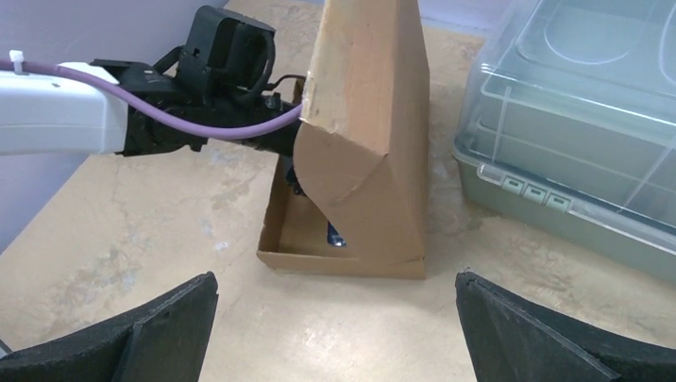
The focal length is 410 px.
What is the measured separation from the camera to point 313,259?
0.436 metres

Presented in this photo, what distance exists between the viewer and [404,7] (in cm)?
31.9

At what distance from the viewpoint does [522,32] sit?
318 mm

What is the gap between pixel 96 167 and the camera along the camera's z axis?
0.658 meters

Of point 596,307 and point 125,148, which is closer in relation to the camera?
point 125,148

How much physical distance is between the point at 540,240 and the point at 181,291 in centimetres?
42.5

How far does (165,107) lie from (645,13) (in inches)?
14.66

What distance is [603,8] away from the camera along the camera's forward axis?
31.5cm

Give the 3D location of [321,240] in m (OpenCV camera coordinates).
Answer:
(-0.020, 0.061, 0.504)

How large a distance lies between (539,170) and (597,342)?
31.2cm

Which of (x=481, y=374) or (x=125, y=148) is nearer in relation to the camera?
(x=481, y=374)

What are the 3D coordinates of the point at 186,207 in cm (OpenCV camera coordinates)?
(-21.3, 2.3, 57.8)

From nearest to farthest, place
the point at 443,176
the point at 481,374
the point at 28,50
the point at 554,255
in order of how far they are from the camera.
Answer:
the point at 481,374 → the point at 554,255 → the point at 443,176 → the point at 28,50

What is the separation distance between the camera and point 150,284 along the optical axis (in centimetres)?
52.9

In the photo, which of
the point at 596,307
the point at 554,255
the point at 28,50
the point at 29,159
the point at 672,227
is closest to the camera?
the point at 672,227

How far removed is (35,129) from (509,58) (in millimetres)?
342

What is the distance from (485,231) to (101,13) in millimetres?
653

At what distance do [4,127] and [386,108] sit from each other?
0.244m

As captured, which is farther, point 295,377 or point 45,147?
point 295,377

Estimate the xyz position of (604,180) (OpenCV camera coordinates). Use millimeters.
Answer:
(213, -8, 324)

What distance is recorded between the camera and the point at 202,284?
13.0cm

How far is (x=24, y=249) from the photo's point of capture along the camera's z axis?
1.993 feet

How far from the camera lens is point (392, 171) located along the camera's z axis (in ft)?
0.825
